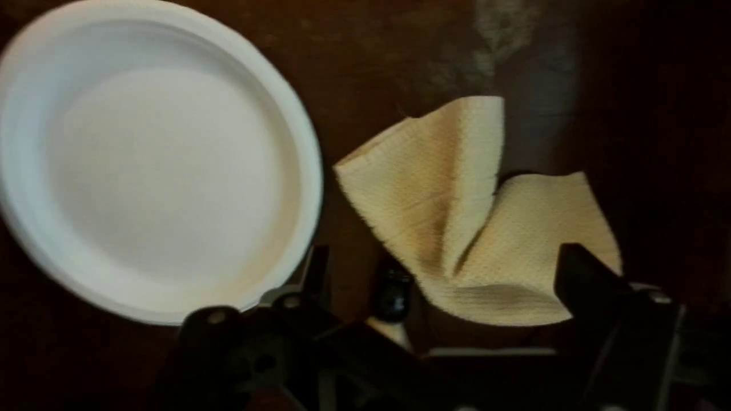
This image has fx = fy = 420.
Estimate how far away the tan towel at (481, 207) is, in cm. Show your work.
True size ≈ 18.5 cm
Opposite edges: (408, 118), (559, 301)
Size in the image = √((559 − 408)² + (301 − 118)²) = 237 px
Depth = focal length × true size ÷ size in the image = 420 × 18.5 ÷ 237 = 32.8 cm
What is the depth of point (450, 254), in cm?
33.8
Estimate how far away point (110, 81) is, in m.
0.323
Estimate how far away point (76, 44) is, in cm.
30.7
